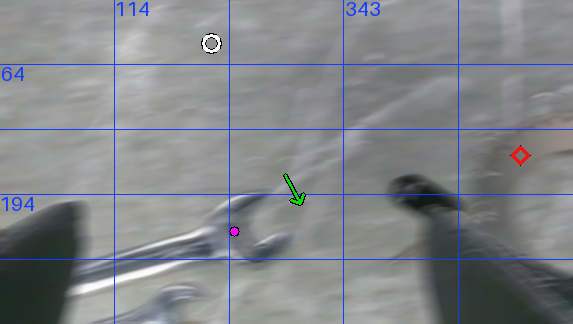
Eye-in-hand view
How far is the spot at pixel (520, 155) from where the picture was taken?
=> The spot at pixel (520, 155) appears at a camera distance of 41.4 centimetres.
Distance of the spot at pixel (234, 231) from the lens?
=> The distance from the camera to the spot at pixel (234, 231) comes out to 39.4 centimetres.
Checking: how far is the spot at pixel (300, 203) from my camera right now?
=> As far as I can tell, the spot at pixel (300, 203) is 40.4 centimetres from the camera.
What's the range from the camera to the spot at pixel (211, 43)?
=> The distance between the lens and the spot at pixel (211, 43) is 42.0 centimetres.
